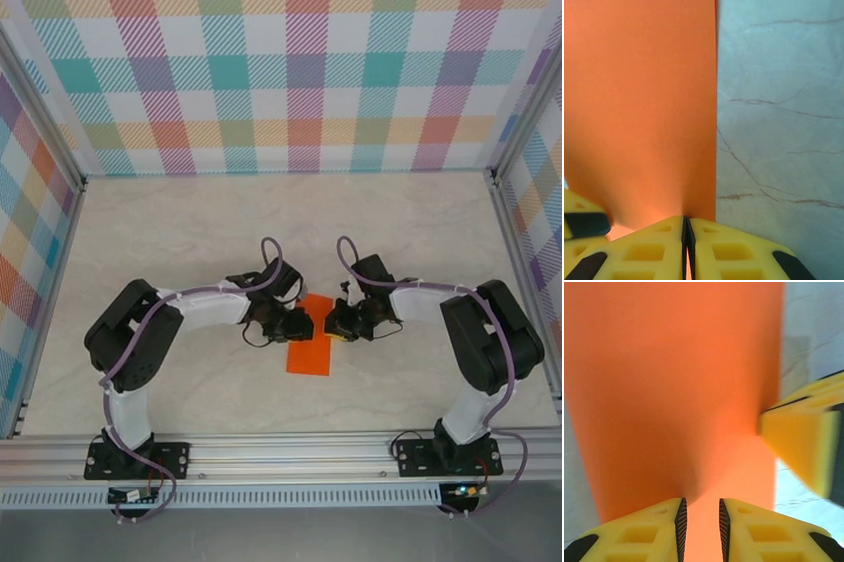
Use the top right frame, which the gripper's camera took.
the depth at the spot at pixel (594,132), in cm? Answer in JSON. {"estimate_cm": 9.1}
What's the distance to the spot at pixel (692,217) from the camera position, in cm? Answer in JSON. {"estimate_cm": 8.6}
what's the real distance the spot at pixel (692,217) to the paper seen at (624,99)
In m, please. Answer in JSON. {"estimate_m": 0.049}
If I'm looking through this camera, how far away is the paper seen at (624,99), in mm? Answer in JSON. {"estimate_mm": 75}
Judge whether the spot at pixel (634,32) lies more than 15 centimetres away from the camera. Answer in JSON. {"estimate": false}
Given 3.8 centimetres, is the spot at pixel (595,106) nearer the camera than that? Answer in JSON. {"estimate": false}
